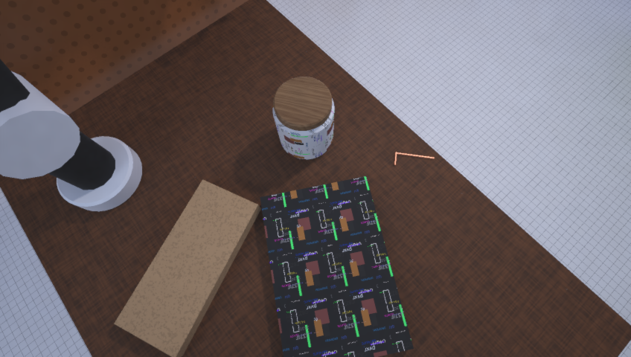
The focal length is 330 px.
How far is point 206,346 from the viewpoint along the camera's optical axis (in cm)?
44.0

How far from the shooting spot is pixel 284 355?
1.358ft

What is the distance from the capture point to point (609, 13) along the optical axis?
1.442 metres

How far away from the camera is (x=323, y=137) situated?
0.478m

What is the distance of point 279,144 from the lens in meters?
0.543

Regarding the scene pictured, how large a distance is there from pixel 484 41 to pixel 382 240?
4.339 ft

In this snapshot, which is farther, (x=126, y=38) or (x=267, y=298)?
(x=126, y=38)

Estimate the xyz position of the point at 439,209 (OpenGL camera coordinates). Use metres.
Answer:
(0.186, -0.046, -0.496)

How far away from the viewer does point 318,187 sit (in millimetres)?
491

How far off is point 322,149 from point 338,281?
196mm

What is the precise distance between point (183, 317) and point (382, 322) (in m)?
0.259

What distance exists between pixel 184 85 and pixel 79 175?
9.18 inches

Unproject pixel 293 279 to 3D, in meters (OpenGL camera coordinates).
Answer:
(-0.030, -0.136, -0.446)

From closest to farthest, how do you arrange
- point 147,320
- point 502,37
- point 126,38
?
point 147,320 → point 126,38 → point 502,37

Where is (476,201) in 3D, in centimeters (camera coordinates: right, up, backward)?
(24.4, -3.4, -49.9)

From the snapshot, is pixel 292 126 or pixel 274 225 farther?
pixel 274 225

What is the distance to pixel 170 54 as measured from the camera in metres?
0.615

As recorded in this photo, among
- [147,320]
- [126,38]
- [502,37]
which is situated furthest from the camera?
[502,37]

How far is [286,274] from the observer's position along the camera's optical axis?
44.9cm

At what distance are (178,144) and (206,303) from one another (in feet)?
0.853

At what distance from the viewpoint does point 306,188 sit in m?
0.491

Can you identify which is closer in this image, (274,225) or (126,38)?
(274,225)

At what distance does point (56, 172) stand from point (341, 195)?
376mm
